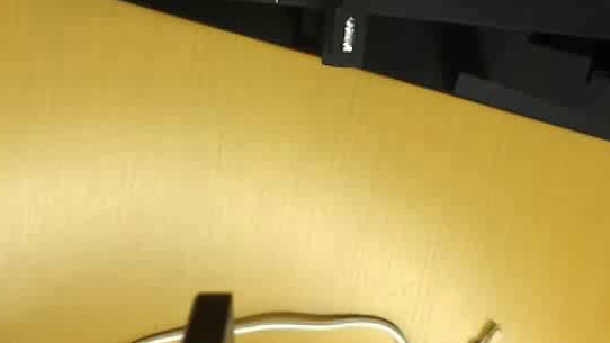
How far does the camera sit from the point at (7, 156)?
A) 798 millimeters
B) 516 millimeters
B
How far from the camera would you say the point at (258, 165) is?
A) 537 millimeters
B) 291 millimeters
A
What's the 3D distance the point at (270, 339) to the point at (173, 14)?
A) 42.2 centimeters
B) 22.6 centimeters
B
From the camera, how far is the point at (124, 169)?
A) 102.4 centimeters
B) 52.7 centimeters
B
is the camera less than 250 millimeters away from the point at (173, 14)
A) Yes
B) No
B
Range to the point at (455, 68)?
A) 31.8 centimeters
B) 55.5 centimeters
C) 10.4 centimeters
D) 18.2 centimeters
B
